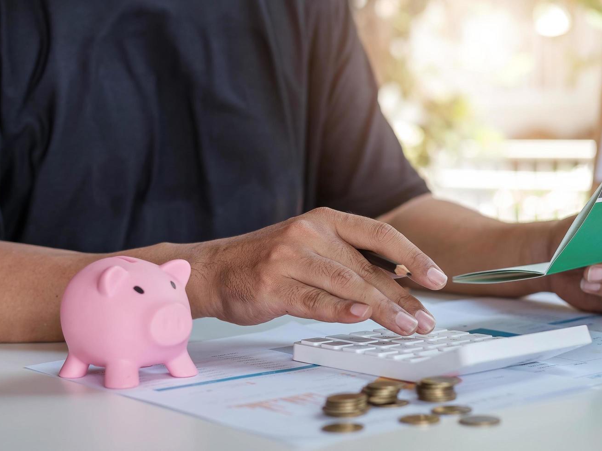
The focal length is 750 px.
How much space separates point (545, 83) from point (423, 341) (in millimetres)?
5690

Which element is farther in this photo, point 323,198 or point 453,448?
point 323,198

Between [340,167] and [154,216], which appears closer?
[154,216]

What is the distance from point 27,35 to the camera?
3.38 feet

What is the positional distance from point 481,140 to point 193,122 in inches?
152

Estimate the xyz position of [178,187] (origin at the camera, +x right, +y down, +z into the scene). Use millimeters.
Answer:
(-193, -60, 1207)

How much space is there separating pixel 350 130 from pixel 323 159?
0.26 ft

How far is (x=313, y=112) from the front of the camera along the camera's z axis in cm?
139

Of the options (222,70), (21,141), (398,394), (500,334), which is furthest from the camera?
(222,70)

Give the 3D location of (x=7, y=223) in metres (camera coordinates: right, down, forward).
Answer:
(-0.41, 0.00, 1.08)

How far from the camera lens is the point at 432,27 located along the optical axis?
540 centimetres

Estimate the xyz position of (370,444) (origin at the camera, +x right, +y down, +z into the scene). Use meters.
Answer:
(0.04, 0.12, 0.42)

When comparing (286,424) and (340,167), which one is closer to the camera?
(286,424)

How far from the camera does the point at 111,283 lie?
539 millimetres

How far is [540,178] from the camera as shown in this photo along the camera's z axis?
4.85 metres

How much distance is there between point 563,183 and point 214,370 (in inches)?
169

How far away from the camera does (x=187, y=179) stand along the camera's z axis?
1216mm

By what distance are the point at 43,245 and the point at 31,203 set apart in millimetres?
64

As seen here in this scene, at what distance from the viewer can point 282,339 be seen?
74 centimetres

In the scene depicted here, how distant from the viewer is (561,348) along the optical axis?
57cm

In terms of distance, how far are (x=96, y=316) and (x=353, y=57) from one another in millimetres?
971

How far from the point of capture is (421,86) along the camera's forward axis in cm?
487

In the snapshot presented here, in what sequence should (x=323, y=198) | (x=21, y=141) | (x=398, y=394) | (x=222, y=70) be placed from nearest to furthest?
(x=398, y=394)
(x=21, y=141)
(x=222, y=70)
(x=323, y=198)
